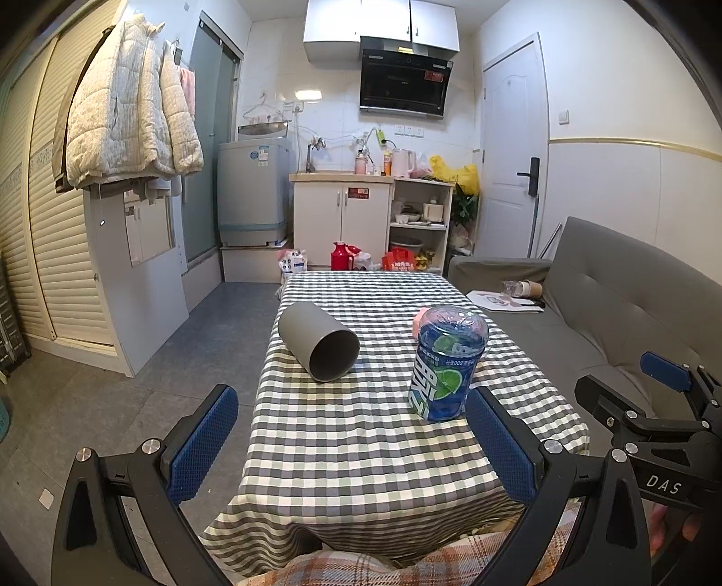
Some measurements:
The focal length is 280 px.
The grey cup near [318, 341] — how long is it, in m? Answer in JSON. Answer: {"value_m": 0.115}
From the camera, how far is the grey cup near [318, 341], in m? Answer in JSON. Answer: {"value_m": 0.300}
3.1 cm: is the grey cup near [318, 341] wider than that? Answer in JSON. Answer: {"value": true}
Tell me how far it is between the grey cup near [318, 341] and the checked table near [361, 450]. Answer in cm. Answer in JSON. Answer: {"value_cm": 12.5}
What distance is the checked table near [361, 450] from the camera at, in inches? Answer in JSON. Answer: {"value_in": 9.5}
